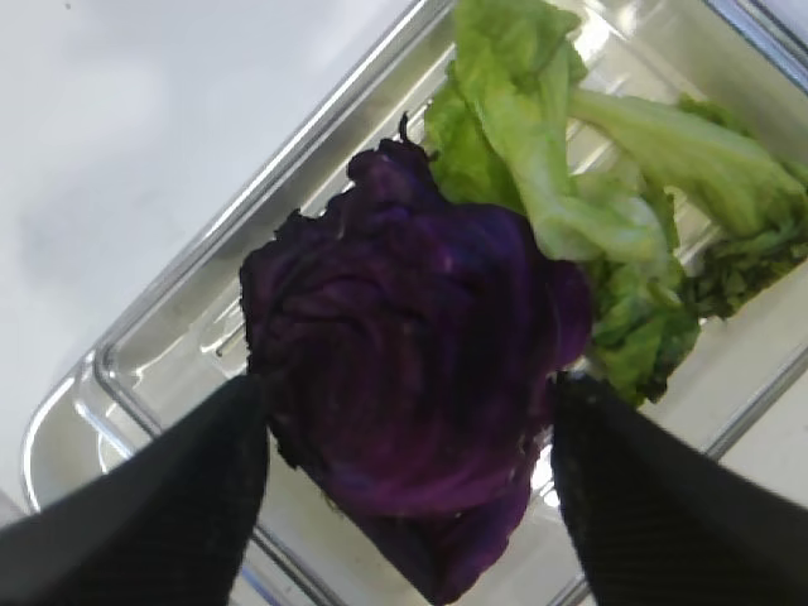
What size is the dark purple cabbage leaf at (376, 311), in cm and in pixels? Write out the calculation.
True size ≈ 10.4 cm
Edge pixels: (286, 223), (534, 464)
Size in pixels = √((534 - 286)² + (464 - 223)²) = 346 px
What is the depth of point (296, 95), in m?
0.204
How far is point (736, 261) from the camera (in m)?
0.189
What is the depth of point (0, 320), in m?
0.211
